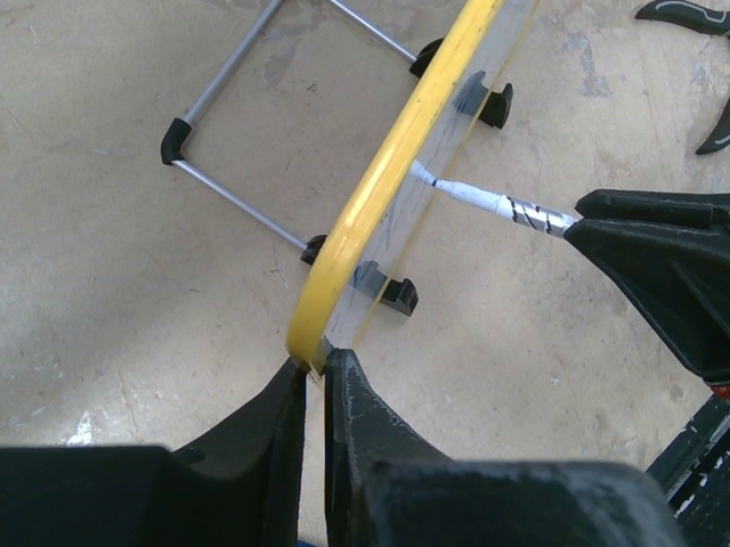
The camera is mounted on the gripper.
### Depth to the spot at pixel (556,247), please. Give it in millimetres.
350 millimetres

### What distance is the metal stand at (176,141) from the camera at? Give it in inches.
10.8 inches

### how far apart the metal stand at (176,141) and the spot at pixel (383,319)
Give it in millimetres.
160 millimetres

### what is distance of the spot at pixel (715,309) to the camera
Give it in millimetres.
177 millimetres

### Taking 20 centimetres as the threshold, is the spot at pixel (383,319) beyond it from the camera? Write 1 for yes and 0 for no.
1

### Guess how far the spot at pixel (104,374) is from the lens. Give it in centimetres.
25.2 centimetres

